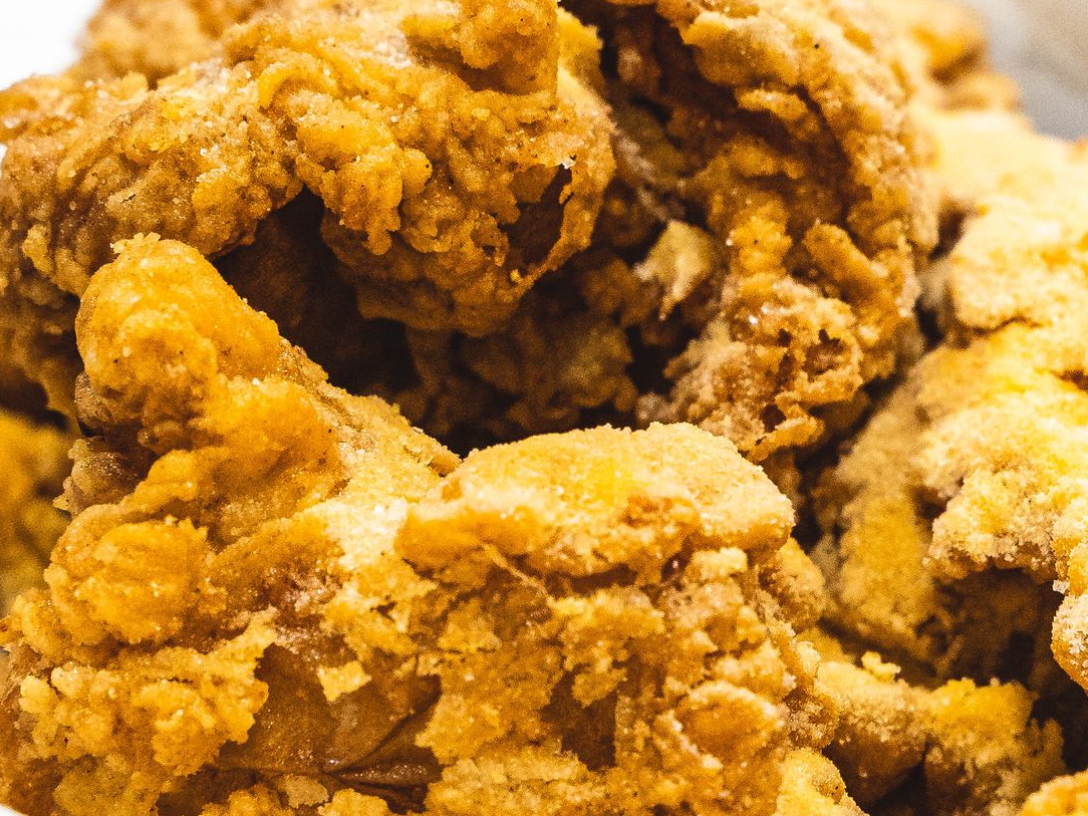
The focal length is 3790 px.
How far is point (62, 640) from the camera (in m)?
0.283
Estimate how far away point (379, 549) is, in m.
0.281
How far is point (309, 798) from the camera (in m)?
0.282
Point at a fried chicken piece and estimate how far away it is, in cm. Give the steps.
Location: (507, 139)
Edge pixels: (3, 131), (921, 147)
Apparent size = sqrt((921 - 3)^2 + (147 - 131)^2) = 918 px
Real size ≈ 7.5 cm
Depth = focal length * real size / apparent size = 3790 * 7.5 / 918 = 31.0 cm
